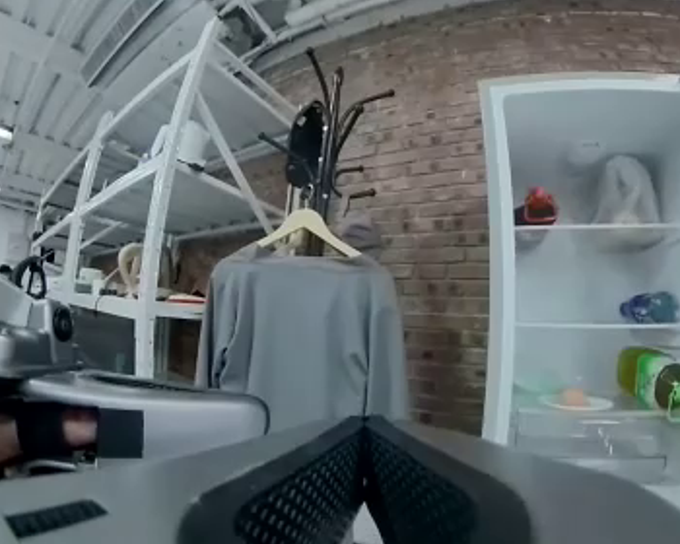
- Work out how far the distant fridge at <599, 298> is from the camera's viewpoint.
- 24.5 inches
- Work out how far the spot at pixel <274, 473> is from the camera's viewpoint.
- 2.5 inches
- Work out how far the plate at <597, 403> is from the camera's viewpoint.
- 16.6 inches
